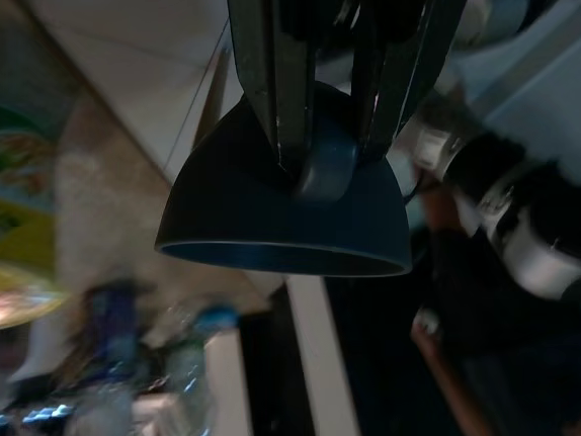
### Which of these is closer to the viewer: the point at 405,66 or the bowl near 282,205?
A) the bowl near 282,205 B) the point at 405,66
B

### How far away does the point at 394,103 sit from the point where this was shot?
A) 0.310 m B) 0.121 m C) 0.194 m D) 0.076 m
D

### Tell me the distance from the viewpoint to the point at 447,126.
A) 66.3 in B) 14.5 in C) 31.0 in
B

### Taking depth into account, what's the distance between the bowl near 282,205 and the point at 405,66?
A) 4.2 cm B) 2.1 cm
A

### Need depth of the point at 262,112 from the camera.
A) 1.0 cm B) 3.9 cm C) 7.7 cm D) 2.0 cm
C

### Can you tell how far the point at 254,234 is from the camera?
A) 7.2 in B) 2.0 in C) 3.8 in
C

